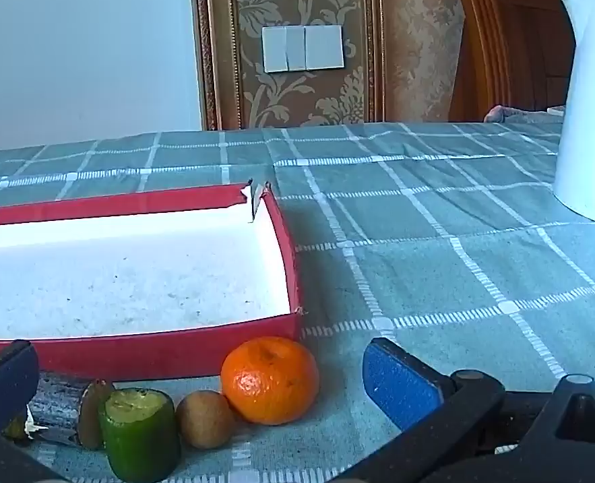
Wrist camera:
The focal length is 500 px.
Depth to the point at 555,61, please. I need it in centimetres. 115.3
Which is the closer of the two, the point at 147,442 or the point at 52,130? point at 147,442
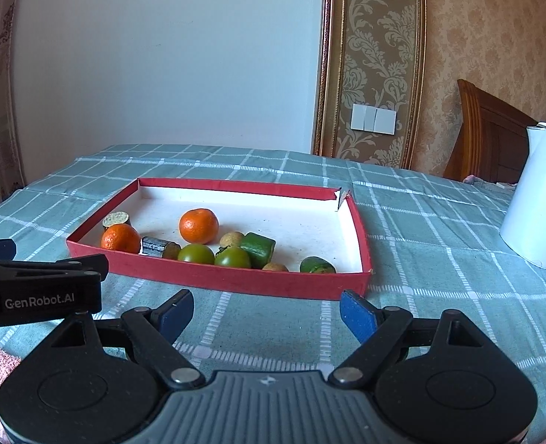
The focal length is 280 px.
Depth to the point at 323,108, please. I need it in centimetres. 81.0
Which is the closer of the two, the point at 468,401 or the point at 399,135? point at 468,401
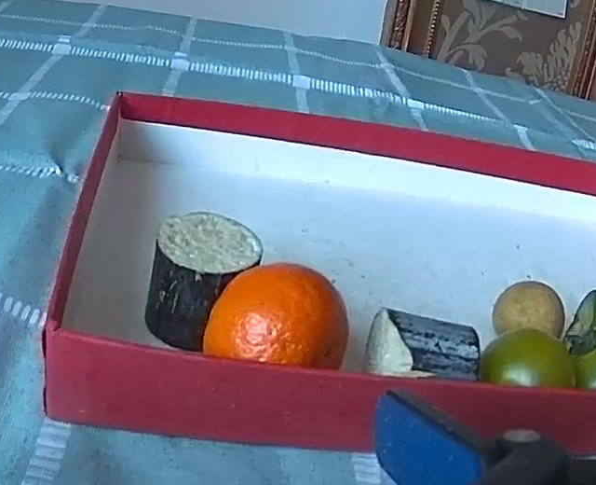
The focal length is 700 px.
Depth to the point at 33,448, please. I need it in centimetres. 16.9
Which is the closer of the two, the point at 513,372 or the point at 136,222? point at 513,372
